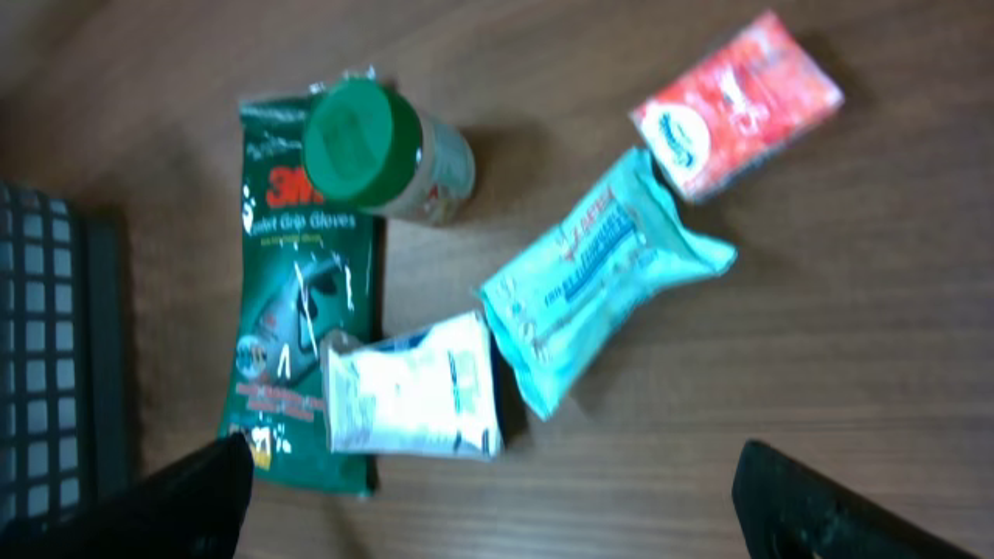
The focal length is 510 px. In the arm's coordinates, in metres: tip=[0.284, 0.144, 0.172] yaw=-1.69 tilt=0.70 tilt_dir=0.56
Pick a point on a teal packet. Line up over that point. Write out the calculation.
Teal packet: at (618, 253)
Where the gripper would land: (663, 379)
Gap right in the image ≈ -0.010 m
Gap up in the image ≈ 0.059 m
Image right, in the arm's axes = (cos(yaw), sin(yaw)) = (cos(-1.69), sin(-1.69)) = (-0.119, -0.993)
Image up, in the arm's axes = (-sin(yaw), cos(yaw)) = (0.993, -0.119)
Move = gap right × image right + gap up × image up = -0.010 × (-0.119, -0.993) + 0.059 × (0.993, -0.119) = (0.060, 0.003) m
Target = tip + move = (0.284, 0.144) + (0.060, 0.003) = (0.344, 0.147) m
Distance to move = √(0.060² + 0.003²) = 0.060 m
Lined up to begin with (within 0.02 m)? 0.060 ≥ 0.02, so no
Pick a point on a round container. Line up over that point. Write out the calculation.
Round container: at (389, 160)
Where the gripper would land: (663, 379)
Gap right in the image ≈ -0.114 m
Gap up in the image ≈ 0.107 m
Image right, in the arm's axes = (cos(yaw), sin(yaw)) = (cos(-1.69), sin(-1.69)) = (-0.119, -0.993)
Image up, in the arm's axes = (-sin(yaw), cos(yaw)) = (0.993, -0.119)
Move = gap right × image right + gap up × image up = -0.114 × (-0.119, -0.993) + 0.107 × (0.993, -0.119) = (0.120, 0.100) m
Target = tip + move = (0.284, 0.144) + (0.120, 0.100) = (0.404, 0.244) m
Distance to move = √(0.120² + 0.100²) = 0.156 m
Lined up to begin with (within 0.02 m)? 0.156 ≥ 0.02, so no
